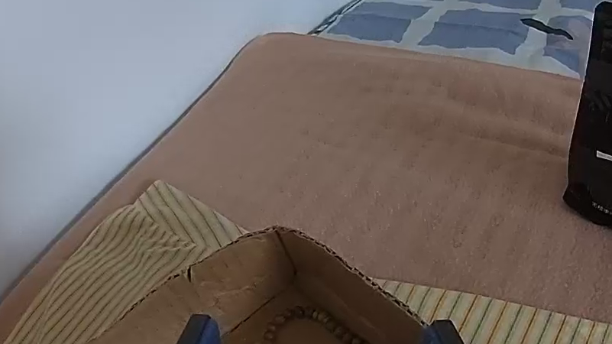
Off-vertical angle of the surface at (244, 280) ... 7 degrees
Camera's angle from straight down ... 50 degrees
